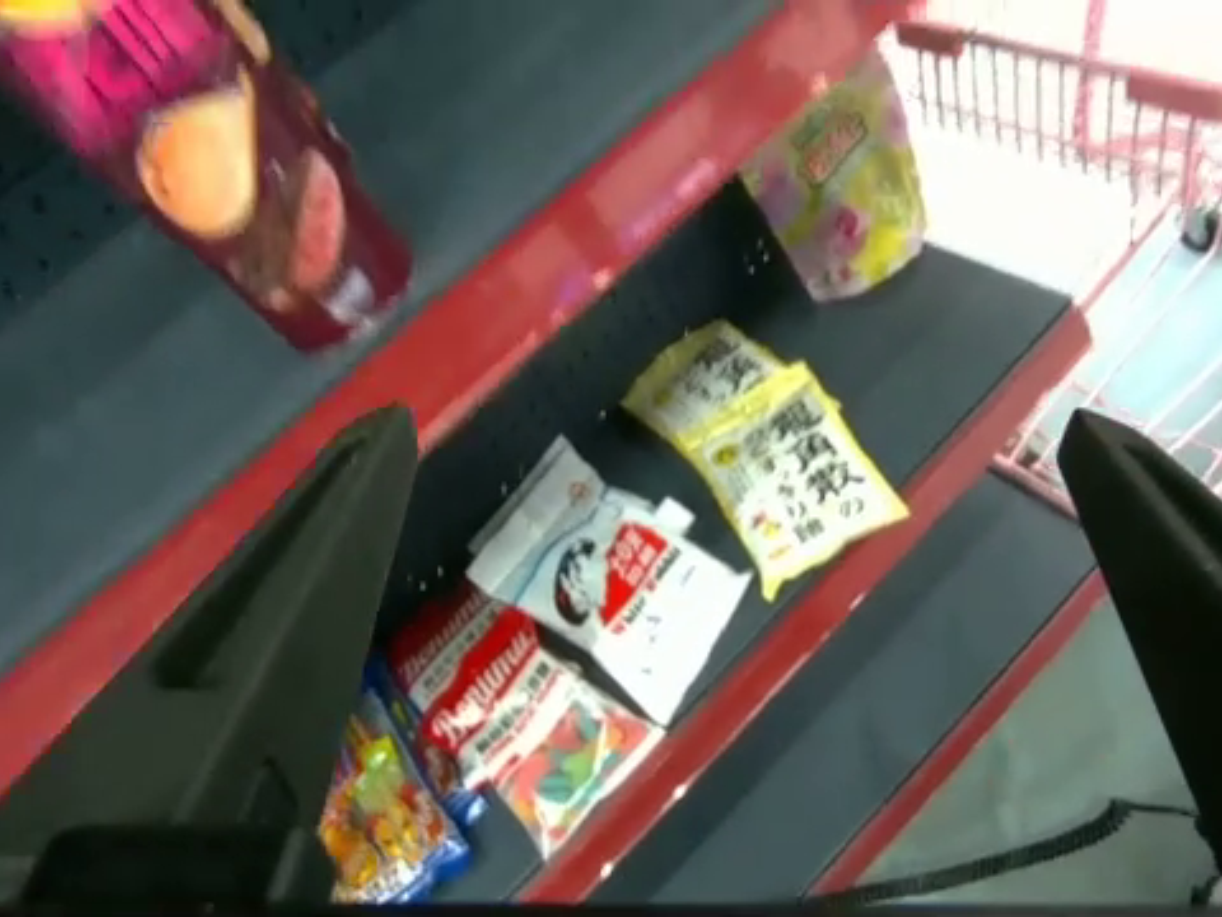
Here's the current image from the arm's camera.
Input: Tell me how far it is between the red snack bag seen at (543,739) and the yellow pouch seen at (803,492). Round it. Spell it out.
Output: twenty-eight centimetres
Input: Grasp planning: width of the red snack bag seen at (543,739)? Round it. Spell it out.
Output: eleven centimetres
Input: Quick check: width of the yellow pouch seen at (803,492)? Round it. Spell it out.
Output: thirteen centimetres
